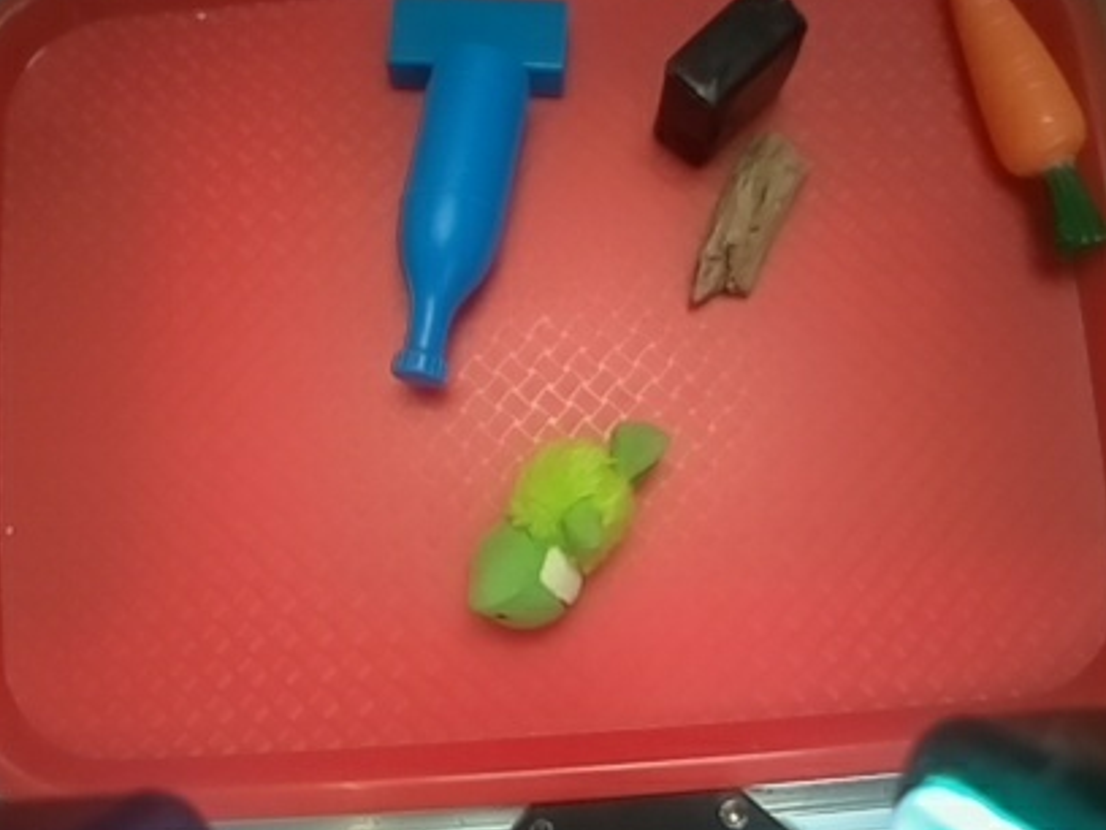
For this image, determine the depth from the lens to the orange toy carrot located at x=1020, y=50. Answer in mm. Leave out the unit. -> 290
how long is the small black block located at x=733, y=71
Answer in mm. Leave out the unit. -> 58
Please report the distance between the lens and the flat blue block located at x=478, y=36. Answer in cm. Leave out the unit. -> 29.4
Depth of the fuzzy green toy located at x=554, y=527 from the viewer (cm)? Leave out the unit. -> 26.2
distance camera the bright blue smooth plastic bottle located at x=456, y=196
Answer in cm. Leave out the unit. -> 27.9
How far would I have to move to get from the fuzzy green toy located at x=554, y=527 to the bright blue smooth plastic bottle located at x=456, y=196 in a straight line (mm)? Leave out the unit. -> 110
